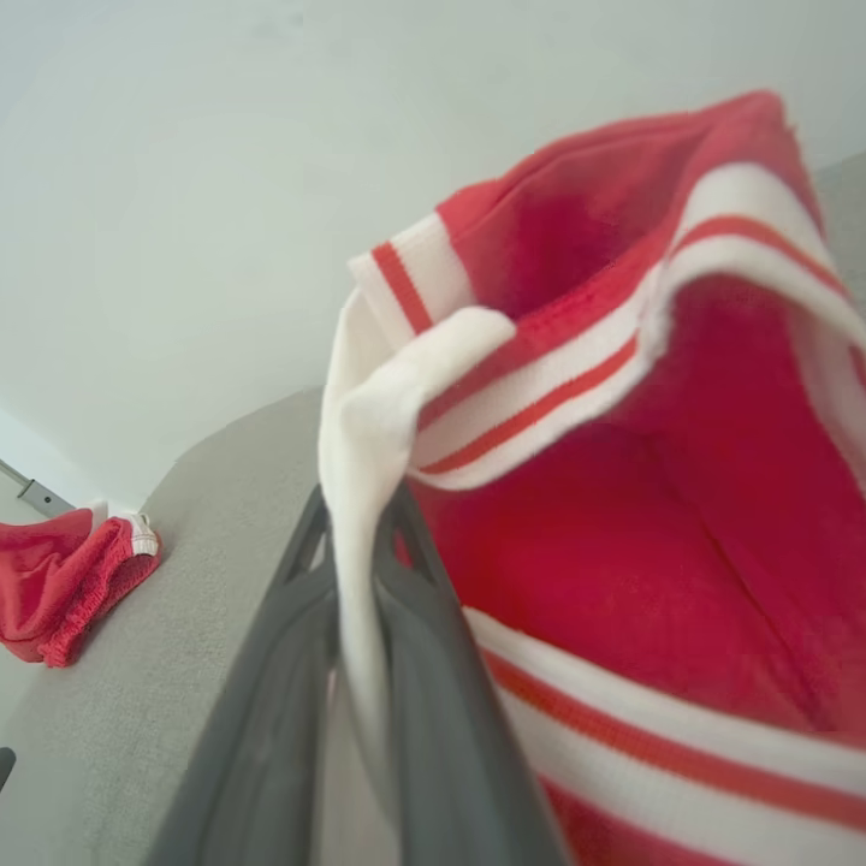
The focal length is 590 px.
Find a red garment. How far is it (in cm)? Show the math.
Position in the image: (57, 569)
Edge pixels: (57, 518), (77, 655)
Span in the image = √((77 - 57)² + (655 - 518)²) = 138 px
True span ≈ 12.7 cm
Depth = focal length × true span / span in the image = 590 × 12.7 / 138 = 54.3 cm
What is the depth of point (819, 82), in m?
0.400
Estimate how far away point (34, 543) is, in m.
0.528
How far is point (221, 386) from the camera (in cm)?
84.3
